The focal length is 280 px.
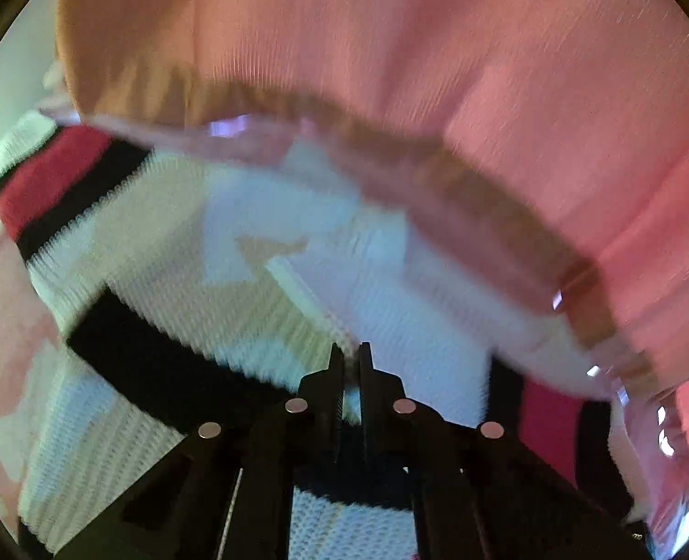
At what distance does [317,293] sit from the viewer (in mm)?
175

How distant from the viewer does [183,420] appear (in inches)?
4.45

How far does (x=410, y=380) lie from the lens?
0.165 metres

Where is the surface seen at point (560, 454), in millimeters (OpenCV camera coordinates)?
(198, 163, 166)

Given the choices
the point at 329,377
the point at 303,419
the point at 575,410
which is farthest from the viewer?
the point at 575,410

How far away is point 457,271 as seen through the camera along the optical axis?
0.243m

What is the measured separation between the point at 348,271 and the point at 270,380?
3.50 inches

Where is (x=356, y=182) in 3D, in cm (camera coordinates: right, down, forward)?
(1.1, -9.1, 25.6)

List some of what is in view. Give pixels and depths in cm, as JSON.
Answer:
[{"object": "pink curtain", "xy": [444, 70], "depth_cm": 14.7}]

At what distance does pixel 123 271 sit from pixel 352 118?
0.201 meters

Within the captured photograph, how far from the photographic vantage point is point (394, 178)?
25.5 cm

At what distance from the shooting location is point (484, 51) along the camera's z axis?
0.125 metres

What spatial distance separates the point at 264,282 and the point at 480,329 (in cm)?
17.0

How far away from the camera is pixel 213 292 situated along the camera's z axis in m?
0.159

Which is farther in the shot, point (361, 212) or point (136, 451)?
point (361, 212)

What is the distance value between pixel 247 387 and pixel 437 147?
222 millimetres

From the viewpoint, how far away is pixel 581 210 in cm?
18.3

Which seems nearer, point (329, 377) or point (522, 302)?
point (329, 377)
